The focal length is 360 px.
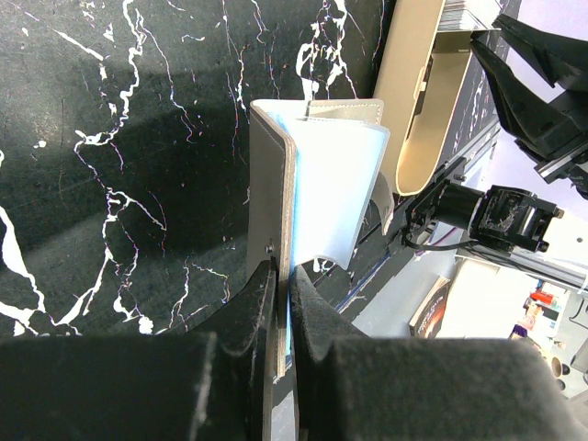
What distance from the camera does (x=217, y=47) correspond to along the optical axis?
18.4 cm

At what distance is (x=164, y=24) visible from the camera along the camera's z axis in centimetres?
16.0

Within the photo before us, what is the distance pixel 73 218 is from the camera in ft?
0.52

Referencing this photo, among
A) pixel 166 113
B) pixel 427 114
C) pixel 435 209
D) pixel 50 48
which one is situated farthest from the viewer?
pixel 435 209

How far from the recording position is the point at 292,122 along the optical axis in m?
0.17

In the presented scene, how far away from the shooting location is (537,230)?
0.45 metres

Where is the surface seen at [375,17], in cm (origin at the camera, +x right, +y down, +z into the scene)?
(6.8, -16.0, 27.8)

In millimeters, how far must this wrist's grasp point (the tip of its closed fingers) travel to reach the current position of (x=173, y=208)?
82

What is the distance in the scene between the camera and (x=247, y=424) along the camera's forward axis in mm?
63

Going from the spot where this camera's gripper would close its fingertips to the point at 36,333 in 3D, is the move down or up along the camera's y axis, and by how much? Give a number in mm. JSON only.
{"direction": "down", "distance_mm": 32}

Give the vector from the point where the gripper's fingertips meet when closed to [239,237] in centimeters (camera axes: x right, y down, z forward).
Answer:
(-3.1, -0.9, 9.8)

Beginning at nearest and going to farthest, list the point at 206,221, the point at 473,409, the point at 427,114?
the point at 473,409 < the point at 206,221 < the point at 427,114

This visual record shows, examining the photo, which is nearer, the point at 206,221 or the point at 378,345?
the point at 378,345

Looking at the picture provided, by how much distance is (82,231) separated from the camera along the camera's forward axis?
6.45 inches

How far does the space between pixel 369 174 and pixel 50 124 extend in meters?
0.14

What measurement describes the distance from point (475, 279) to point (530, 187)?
26.8 centimetres

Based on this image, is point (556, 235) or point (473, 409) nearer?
point (473, 409)

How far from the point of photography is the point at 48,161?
14.4 centimetres

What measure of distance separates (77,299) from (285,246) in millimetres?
115

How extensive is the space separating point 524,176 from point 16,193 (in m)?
0.84

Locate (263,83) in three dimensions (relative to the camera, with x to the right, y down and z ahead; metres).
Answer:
(-0.014, -0.084, 0.215)

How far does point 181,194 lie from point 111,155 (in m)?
0.04

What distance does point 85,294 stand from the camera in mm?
176

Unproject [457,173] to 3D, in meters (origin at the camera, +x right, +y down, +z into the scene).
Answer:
(0.277, -0.081, 0.585)

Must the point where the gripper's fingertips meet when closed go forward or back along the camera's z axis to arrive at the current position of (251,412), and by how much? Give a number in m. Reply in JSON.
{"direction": "back", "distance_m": 0.088}

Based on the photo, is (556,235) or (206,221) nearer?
(206,221)

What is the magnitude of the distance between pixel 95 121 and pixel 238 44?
0.09 metres
